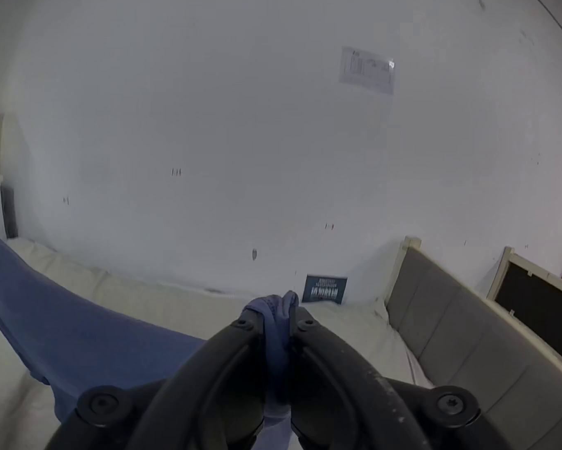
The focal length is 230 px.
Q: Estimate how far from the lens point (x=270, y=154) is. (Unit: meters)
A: Point (x=270, y=154) sits about 0.81 m away.
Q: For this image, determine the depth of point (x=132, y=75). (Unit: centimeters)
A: I'd estimate 70 cm.
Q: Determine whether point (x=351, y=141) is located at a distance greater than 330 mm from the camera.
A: Yes
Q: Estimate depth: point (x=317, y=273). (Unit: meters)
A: 0.94 m from the camera.
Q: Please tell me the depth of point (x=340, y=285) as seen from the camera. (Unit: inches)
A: That's 38 in.
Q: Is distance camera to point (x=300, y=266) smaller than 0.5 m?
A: No
